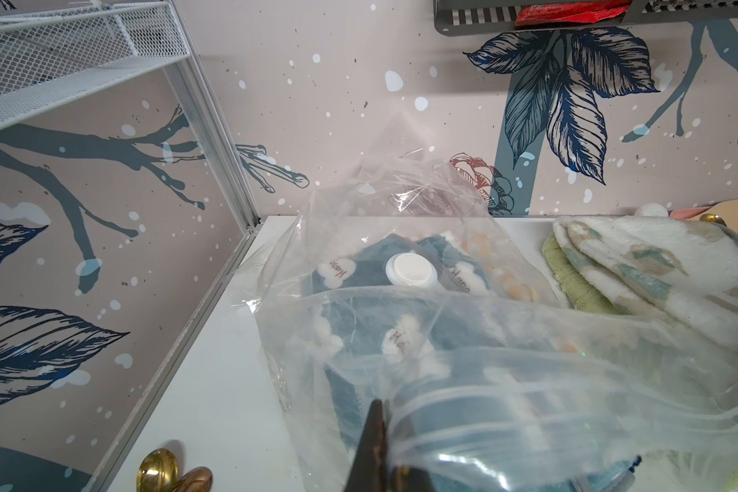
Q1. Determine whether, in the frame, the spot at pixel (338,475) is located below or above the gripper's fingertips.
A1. The spot at pixel (338,475) appears below the gripper's fingertips in the frame.

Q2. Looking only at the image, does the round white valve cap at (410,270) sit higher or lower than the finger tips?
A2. The round white valve cap at (410,270) is higher in the image.

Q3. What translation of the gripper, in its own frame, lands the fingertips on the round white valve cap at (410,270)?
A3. It's 3 cm right, 10 cm down and 25 cm forward.

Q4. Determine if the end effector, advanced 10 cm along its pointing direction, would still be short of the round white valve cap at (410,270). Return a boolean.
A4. true

